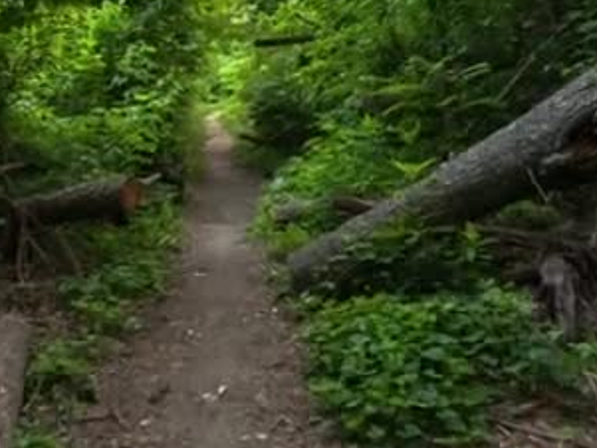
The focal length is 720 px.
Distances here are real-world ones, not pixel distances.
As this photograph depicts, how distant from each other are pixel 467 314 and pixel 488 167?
1775 mm

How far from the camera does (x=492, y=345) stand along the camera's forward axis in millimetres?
4343

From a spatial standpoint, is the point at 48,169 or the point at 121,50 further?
the point at 121,50

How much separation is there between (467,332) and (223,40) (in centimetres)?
1048

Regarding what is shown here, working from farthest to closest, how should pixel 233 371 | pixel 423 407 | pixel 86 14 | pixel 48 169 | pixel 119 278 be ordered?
pixel 86 14 > pixel 48 169 > pixel 119 278 > pixel 233 371 > pixel 423 407

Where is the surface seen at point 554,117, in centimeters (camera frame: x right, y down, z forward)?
(195, -82, 581)

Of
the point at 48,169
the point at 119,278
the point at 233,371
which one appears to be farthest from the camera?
the point at 48,169

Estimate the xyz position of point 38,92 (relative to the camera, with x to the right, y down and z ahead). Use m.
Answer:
(-3.24, -1.65, 8.65)

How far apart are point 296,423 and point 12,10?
14.2 ft

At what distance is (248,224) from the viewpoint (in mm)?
9427

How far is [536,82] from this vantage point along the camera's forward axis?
296 inches

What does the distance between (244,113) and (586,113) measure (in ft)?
32.7

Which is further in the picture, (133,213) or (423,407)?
(133,213)

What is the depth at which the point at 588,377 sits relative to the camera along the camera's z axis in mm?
4204

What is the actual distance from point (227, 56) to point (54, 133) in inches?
439

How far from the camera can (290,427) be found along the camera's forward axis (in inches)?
163

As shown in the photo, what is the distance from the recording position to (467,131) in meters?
7.63

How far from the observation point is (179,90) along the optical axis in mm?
11388

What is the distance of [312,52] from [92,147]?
3601mm

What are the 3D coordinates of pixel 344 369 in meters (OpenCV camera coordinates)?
(0.26, 0.87, 4.32)

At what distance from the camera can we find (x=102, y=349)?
4.87m

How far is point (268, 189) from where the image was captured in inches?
439

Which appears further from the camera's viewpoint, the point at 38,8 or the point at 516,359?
the point at 38,8
